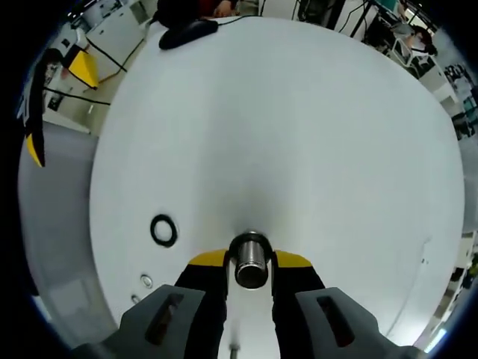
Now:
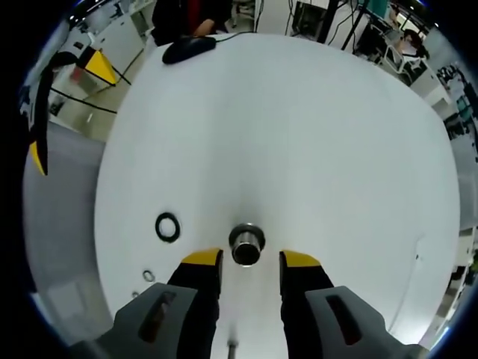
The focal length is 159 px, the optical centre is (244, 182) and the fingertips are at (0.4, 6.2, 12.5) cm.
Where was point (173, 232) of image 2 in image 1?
[170, 236]
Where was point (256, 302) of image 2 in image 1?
[258, 306]
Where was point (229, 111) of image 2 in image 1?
[231, 100]
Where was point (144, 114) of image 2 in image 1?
[138, 104]
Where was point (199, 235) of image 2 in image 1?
[198, 239]
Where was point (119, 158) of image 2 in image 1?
[112, 153]
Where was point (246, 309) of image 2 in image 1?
[248, 312]
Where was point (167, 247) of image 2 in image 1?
[164, 252]
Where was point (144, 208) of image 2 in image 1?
[138, 209]
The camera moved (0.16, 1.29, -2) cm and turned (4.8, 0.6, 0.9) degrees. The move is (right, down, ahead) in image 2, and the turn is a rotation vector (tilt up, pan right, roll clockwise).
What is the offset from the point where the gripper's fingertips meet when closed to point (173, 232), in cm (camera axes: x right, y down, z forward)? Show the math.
Match in image 1: (170, 236)
Lens distortion: large, but it has little effect on this depth
Without the rotation = (170, 236) rotated by (-4.8, -0.6, -0.9) degrees = (166, 253)
Shift in y = 253 − 232 = 21 px
Pixels from centre = 253 − 182 = 71 px
Depth = (focal length × move down − pixels from centre × move ahead) ÷ shift = (159 × 1.29 − 71 × (-2)) ÷ 21 = (205.11 − (-142)) ÷ 21 = 347.11 ÷ 21 = 16.5 cm
Right of the camera ≈ -8.2 cm
Down from the camera ≈ 5.8 cm
Offset = (right, down, depth) − fingertips = (-8.2, 5.8, 16.5) − (0.4, 6.2, 12.5) = (-8.6, -0.4, 4.0) cm
Is that point where the fingertips would close? no
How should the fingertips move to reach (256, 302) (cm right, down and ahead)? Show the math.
Match in image 1: (258, 306)
Lens distortion: too large to triangulate
Estimated depth ≈ 14.3 cm
Right of the camera ≈ 1.4 cm
Down from the camera ≈ 13.6 cm
Offset = (right, down, depth) − fingertips = (1.4, 13.6, 14.3) − (0.4, 6.2, 12.5) = (1.0, 7.4, 1.8) cm
Is that point where the fingertips would close? no
